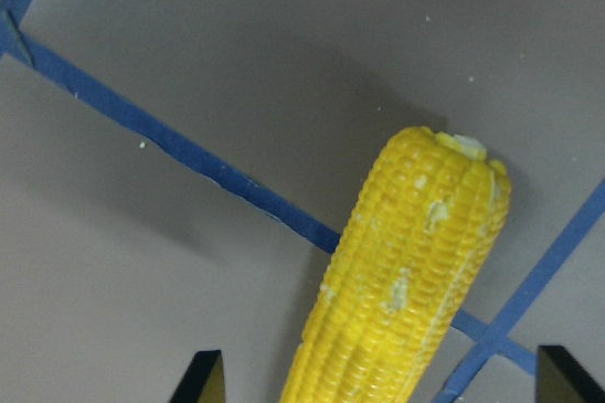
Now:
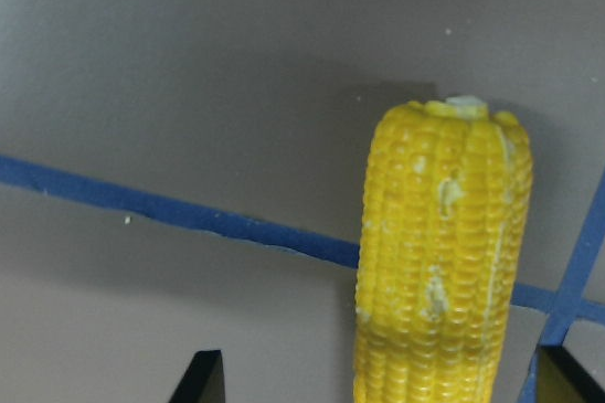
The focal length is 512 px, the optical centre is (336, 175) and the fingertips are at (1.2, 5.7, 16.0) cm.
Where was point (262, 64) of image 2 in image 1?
[310, 51]
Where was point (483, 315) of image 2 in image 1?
[430, 321]
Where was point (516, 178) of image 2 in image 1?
[493, 218]
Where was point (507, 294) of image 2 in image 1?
[453, 311]
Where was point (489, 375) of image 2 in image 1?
[417, 375]
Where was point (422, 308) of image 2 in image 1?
[383, 301]
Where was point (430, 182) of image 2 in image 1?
[424, 199]
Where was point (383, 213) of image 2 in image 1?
[376, 212]
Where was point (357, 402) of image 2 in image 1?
[296, 366]
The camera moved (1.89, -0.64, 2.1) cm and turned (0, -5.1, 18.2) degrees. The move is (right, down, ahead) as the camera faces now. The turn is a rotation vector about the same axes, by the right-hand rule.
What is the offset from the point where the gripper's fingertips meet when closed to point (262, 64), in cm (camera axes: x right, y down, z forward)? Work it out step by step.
Same point in image 1: (310, 51)
Lens distortion: small
With the camera's turn undone = (310, 51) rotated by (0, 5.1, -18.2) degrees = (318, 59)
Disparity in x = 318 - 262 = 56 px
Pixels from centre = 318 - 336 = -18 px
Depth = (focal length * move right - pixels from centre * move ahead) / disparity = (512 * 1.89 - (-18) * 2.1) / 56 = (967.68 - (-37.8)) / 56 = 1005.48 / 56 = 18.0 cm
Right of the camera = (x - centre x) * depth / focal length = (262 - 336) * 18.0 / 512 = -2.6 cm
Down from the camera = (y - centre y) * depth / focal length = (64 - 175) * 18.0 / 512 = -3.9 cm
Offset = (right, down, depth) - fingertips = (-2.6, -3.9, 18.0) - (1.2, 5.7, 16.0) = (-3.8, -9.6, 2.0) cm
Between the fingers? no
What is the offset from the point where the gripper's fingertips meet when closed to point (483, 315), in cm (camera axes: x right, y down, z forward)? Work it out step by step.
Same point in image 1: (430, 321)
Lens distortion: small
With the camera's turn undone = (430, 321) rotated by (0, 5.1, -18.2) degrees = (520, 280)
Disparity in x = 520 - 483 = 37 px
Pixels from centre = 520 - 336 = 184 px
Depth = (focal length * move right - pixels from centre * move ahead) / disparity = (512 * 1.89 - 184 * 2.1) / 37 = (967.68 - 386.4) / 37 = 581.28 / 37 = 15.7 cm
Right of the camera = (x - centre x) * depth / focal length = (483 - 336) * 15.7 / 512 = 4.5 cm
Down from the camera = (y - centre y) * depth / focal length = (315 - 175) * 15.7 / 512 = 4.3 cm
Offset = (right, down, depth) - fingertips = (4.5, 4.3, 15.7) - (1.2, 5.7, 16.0) = (3.3, -1.4, -0.3) cm
Between the fingers? maybe
